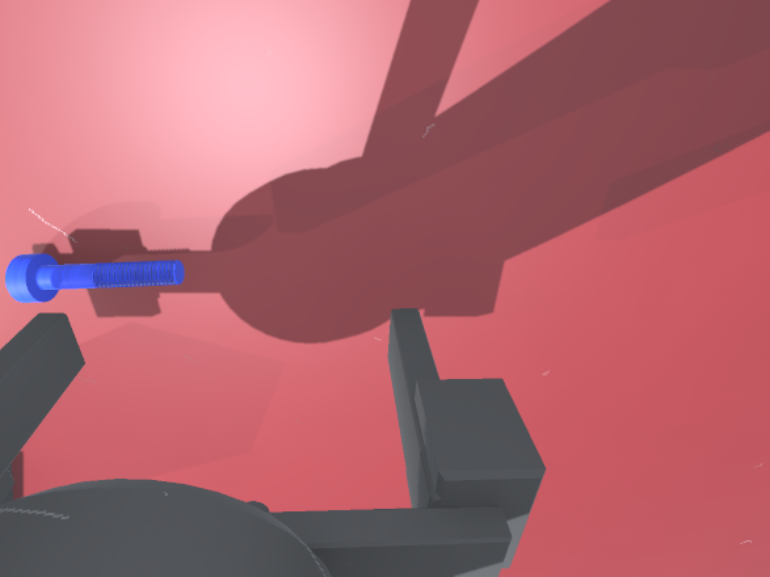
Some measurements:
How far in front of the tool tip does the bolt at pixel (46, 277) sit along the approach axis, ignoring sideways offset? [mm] about 13mm
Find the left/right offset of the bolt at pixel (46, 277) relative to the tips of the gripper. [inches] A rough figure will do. left by 2in
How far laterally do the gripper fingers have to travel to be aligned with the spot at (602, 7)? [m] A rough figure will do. right by 0.10m
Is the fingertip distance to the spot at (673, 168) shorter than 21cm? yes
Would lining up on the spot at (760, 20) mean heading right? yes
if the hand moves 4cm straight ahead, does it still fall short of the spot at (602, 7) no
